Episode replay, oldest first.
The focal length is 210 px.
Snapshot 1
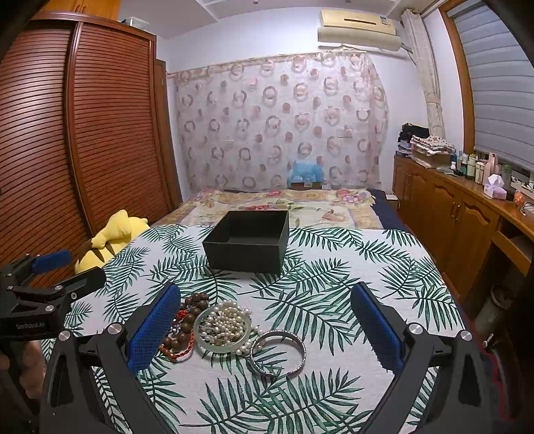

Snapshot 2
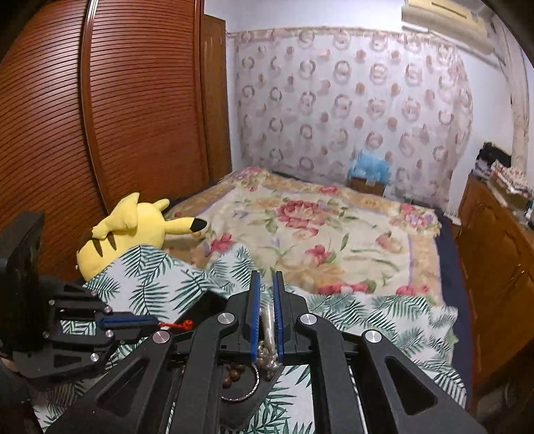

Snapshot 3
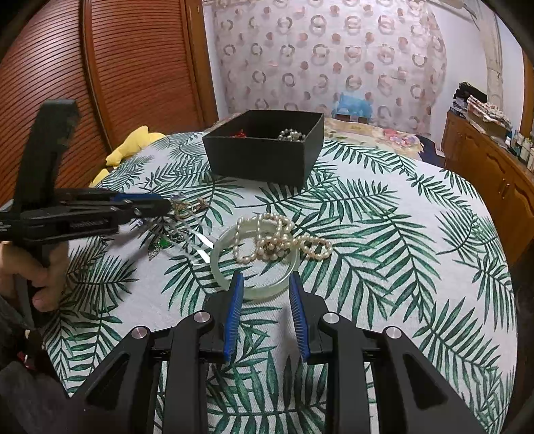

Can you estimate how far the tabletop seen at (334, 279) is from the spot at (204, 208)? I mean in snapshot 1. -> roughly 123 cm
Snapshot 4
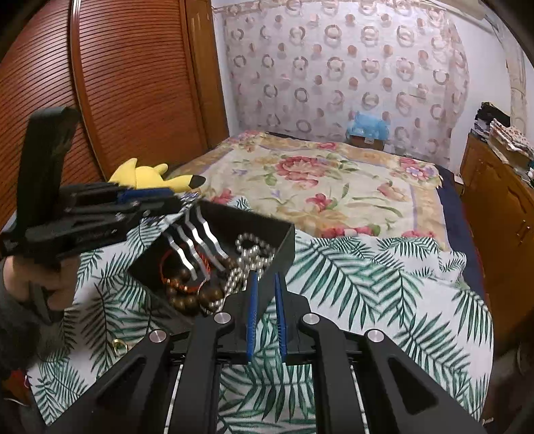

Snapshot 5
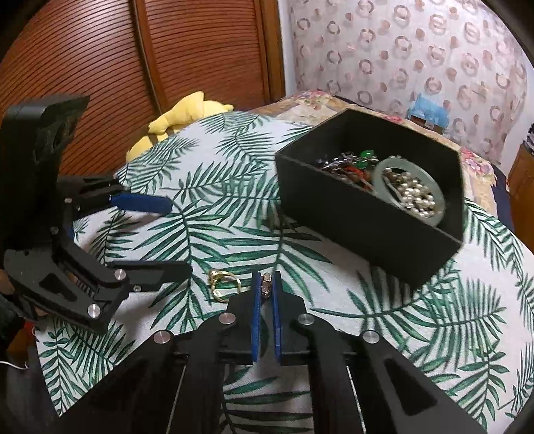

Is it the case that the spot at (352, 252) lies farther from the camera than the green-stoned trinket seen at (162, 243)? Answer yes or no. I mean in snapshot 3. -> no
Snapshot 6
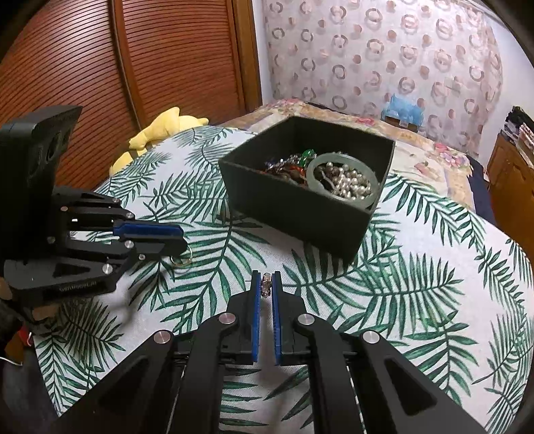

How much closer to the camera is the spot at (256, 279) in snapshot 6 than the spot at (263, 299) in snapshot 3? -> 3 cm
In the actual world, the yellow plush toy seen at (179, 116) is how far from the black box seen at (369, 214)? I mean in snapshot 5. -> roughly 65 cm
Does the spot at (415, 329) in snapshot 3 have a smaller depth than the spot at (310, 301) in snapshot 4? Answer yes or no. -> yes
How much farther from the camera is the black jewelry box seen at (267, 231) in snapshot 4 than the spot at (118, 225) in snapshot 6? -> 9 cm
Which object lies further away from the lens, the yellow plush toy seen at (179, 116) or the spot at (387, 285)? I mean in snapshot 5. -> the yellow plush toy seen at (179, 116)
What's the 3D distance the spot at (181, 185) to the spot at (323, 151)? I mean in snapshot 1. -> roughly 173 cm
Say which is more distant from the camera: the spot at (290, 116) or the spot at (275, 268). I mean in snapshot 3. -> the spot at (290, 116)
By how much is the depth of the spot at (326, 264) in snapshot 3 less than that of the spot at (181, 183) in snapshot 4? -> 57 cm
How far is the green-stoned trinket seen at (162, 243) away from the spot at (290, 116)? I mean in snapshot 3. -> roughly 26 cm
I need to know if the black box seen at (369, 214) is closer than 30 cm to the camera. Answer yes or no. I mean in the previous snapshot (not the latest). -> yes
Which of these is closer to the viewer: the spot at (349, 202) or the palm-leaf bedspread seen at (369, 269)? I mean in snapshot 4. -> the palm-leaf bedspread seen at (369, 269)
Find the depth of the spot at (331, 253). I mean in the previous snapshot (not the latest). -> roughly 14 cm
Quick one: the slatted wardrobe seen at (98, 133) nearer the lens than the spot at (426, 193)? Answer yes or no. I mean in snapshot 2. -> yes
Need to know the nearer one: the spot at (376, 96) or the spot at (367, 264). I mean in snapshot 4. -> the spot at (367, 264)
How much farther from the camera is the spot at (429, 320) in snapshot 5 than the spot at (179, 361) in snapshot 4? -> 4 cm
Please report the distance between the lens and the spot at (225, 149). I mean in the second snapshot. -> roughly 220 cm
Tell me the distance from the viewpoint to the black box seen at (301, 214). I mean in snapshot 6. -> roughly 15 cm
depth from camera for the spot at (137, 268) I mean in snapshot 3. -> roughly 17 cm
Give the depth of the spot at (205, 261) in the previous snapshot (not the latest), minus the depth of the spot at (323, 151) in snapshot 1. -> -190 cm
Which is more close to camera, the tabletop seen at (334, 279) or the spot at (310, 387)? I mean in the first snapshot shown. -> the spot at (310, 387)
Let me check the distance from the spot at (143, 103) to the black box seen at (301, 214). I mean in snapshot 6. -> roughly 96 cm
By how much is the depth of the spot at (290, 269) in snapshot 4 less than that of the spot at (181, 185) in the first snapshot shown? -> 225 cm
